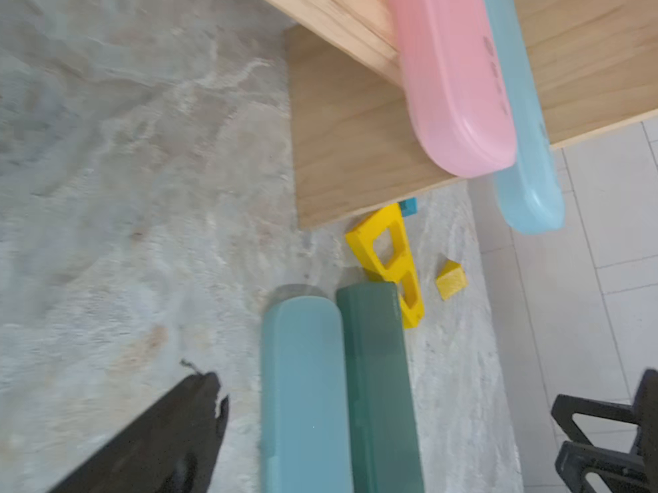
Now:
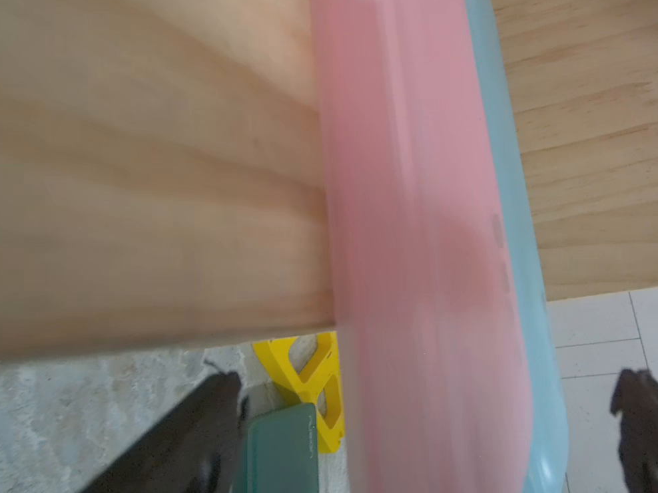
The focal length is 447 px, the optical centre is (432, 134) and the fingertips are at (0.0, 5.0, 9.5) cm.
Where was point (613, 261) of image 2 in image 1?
[596, 108]
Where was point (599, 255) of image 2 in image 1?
[586, 105]
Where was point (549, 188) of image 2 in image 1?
[548, 67]
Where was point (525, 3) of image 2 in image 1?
out of view
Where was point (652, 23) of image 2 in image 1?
out of view
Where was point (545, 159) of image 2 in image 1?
[544, 47]
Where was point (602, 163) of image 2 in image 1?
[586, 41]
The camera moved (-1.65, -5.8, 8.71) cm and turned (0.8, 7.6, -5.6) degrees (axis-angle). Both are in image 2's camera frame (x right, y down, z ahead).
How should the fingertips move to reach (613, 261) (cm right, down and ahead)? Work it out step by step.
In image 1: (596, 108)
Lens distortion: small, but non-square pixels can throw off triangulation
Estimated depth ≈ 21.2 cm
Right of the camera ≈ 8.6 cm
Down from the camera ≈ 5.6 cm
Offset = (right, down, depth) − fingertips = (8.6, 5.6, 21.2) − (0.0, 5.0, 9.5) = (8.6, 0.6, 11.7) cm
Is that point where the fingertips would close? no
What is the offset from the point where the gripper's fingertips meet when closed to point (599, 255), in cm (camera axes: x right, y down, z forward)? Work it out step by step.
In image 1: (586, 105)
Lens distortion: small, but non-square pixels can throw off triangulation
Estimated depth ≈ 21.5 cm
Right of the camera ≈ 8.0 cm
Down from the camera ≈ 5.4 cm
Offset = (right, down, depth) − fingertips = (8.0, 5.4, 21.5) − (0.0, 5.0, 9.5) = (8.0, 0.4, 12.0) cm
Is that point where the fingertips would close? no
